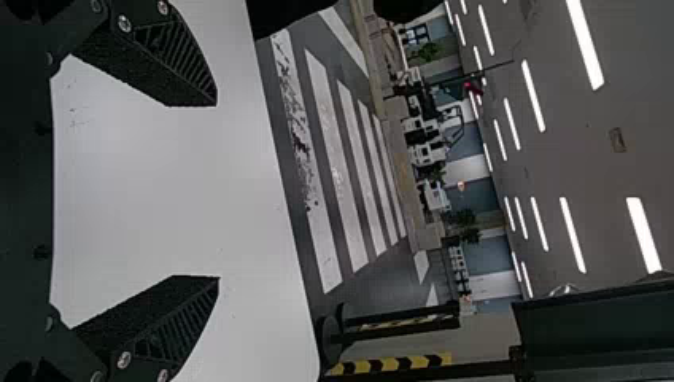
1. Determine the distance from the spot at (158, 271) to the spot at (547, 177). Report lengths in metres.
7.17 m
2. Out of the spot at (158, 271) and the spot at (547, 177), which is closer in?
the spot at (158, 271)
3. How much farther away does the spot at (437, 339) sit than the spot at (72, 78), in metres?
2.15 m
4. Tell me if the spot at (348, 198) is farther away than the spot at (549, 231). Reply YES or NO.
NO
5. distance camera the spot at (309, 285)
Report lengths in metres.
2.33 m
